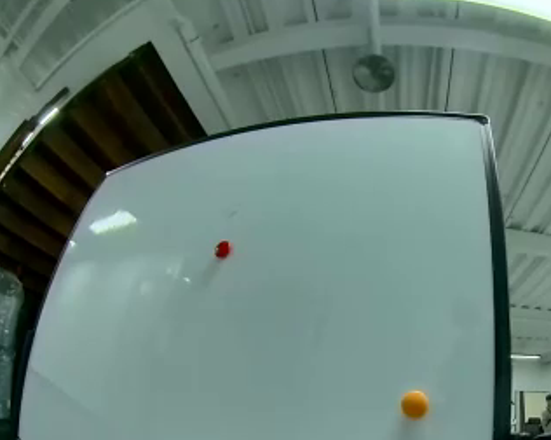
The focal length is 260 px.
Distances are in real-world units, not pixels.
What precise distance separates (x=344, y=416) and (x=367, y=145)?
42.3cm

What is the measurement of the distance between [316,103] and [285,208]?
5.309 ft

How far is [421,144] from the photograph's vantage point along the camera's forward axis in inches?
16.54

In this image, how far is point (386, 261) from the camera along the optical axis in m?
0.307

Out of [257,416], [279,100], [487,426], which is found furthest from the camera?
[279,100]

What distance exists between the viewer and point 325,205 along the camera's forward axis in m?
0.404

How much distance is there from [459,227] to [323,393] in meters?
0.275

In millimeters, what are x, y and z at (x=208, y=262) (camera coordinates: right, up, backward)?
(-104, -62, -430)

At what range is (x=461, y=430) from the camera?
0.152m

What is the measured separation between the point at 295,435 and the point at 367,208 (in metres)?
0.309

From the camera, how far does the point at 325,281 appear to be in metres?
0.323

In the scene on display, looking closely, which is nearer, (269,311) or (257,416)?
(257,416)

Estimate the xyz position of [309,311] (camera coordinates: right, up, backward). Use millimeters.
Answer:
(36, -108, -307)

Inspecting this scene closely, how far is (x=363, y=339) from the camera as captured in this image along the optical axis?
0.845ft

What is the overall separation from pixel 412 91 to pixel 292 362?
1727 millimetres

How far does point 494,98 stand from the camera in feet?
4.073

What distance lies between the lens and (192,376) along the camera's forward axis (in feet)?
1.066

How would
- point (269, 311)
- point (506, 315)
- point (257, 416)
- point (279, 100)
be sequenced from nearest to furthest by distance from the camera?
point (506, 315) < point (257, 416) < point (269, 311) < point (279, 100)

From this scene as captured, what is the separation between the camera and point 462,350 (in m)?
0.201

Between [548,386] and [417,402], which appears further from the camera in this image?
[548,386]

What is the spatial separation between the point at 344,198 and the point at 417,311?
0.677 feet

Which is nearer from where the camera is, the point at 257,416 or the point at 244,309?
the point at 257,416

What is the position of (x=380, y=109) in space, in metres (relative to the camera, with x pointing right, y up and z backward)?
(0.617, 0.754, -1.670)
